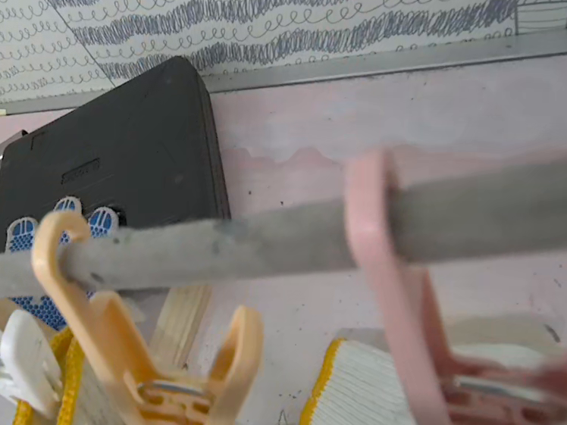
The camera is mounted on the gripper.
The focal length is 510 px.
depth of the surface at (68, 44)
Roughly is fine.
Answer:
22 inches or so.
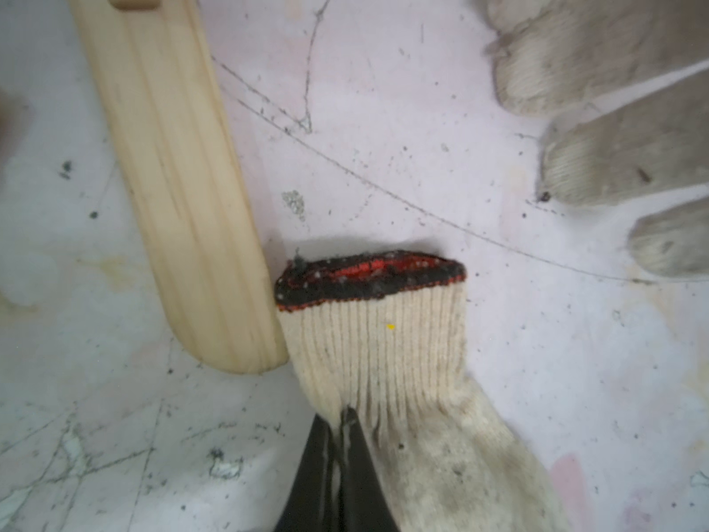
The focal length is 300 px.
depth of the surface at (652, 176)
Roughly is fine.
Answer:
4 inches or so.
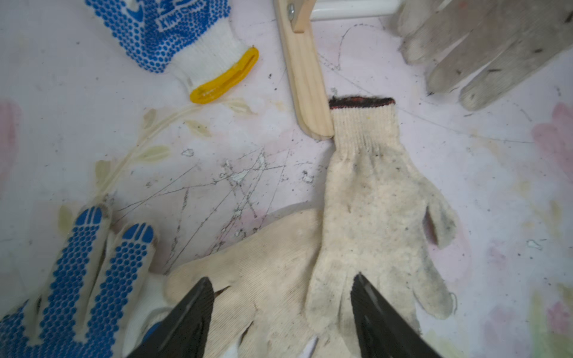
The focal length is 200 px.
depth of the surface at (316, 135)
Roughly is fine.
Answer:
7 inches or so.
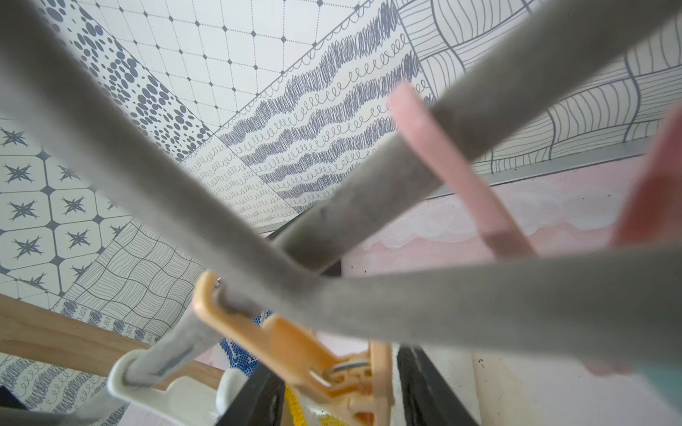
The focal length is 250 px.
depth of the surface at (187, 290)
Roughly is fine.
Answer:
31 inches or so.
